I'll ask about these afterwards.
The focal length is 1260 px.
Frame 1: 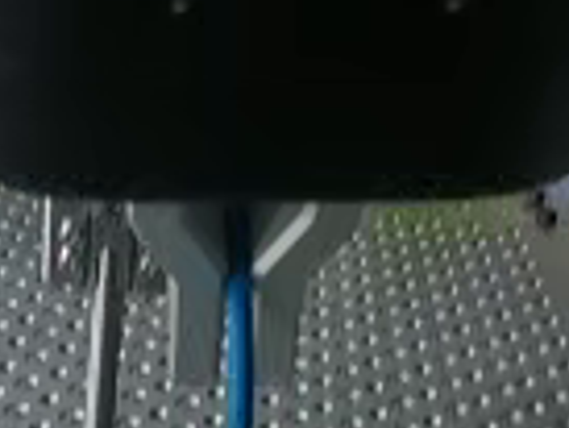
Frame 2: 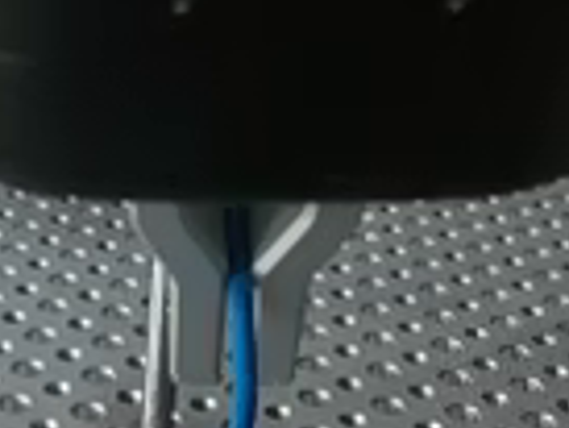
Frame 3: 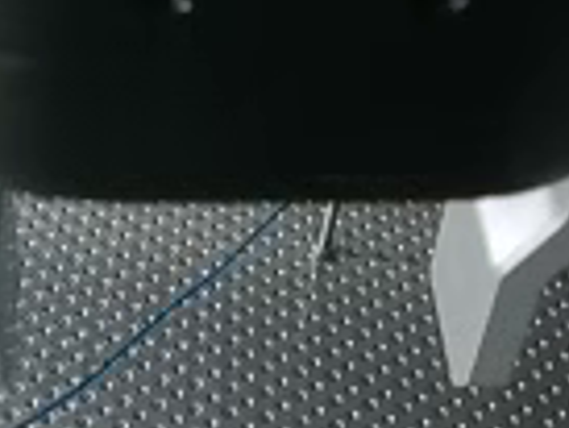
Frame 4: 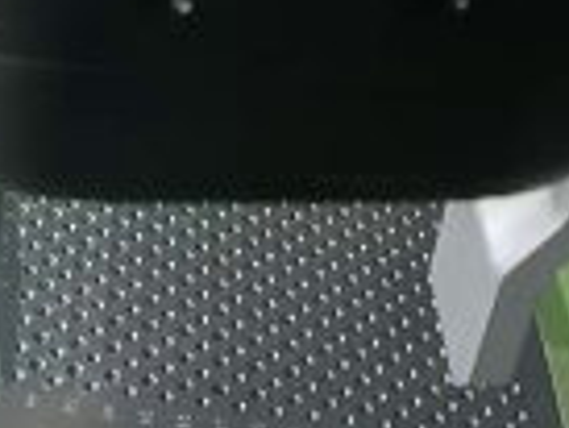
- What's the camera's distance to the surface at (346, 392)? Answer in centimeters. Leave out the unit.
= 69.6
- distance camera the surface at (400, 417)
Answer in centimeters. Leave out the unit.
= 69.3
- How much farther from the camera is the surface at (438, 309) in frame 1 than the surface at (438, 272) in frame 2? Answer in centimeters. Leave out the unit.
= 12.5
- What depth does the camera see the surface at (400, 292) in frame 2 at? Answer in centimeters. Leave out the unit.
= 41.8
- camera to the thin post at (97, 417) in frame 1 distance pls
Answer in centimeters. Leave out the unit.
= 31.8
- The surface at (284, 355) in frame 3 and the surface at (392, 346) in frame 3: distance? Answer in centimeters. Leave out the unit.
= 6.8
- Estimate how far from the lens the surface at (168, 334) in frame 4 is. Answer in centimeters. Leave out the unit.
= 69.4
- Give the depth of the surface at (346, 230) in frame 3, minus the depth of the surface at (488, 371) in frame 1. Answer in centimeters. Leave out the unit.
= 34.3
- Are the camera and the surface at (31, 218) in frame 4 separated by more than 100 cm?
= no
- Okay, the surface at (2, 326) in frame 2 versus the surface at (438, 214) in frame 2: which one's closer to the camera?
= surface at (2, 326) in frame 2
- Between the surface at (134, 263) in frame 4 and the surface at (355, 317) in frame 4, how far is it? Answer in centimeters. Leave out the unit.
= 13.2
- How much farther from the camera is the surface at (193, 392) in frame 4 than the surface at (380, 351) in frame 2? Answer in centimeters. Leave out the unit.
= 29.0
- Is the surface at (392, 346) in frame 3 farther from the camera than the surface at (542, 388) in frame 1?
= yes
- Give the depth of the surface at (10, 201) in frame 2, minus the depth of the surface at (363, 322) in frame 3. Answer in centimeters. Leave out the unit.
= -32.3
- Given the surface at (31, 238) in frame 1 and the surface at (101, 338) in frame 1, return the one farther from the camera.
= surface at (31, 238) in frame 1
